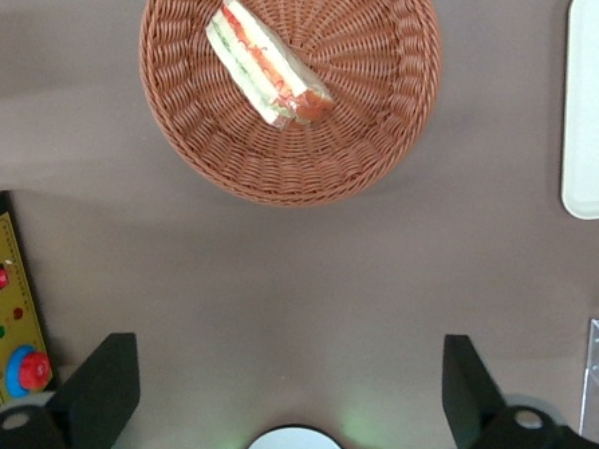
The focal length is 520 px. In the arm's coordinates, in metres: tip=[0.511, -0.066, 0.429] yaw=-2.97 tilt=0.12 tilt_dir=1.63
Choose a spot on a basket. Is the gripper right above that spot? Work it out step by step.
Basket: pixel (363, 136)
Spot straight below the gripper: (324, 116)
Offset right in the picture ≈ 0.042 m
Offset up in the picture ≈ -0.021 m
Picture right, in the arm's axes = (cos(yaw), sin(yaw)) = (cos(-2.97), sin(-2.97)) = (-0.985, -0.171)
Picture up, in the arm's axes = (-sin(yaw), cos(yaw)) = (0.171, -0.985)
Move = offset right × picture right + offset up × picture up = 0.042 × (-0.985, -0.171) + (-0.021) × (0.171, -0.985) = (-0.045, 0.014) m
Target = tip + move = (0.511, -0.066) + (-0.045, 0.014) = (0.466, -0.052) m
Length of the move = √((-0.045)² + 0.014²) = 0.047 m
Lined up (within 0.02 m)? 0.047 ≥ 0.02, so no
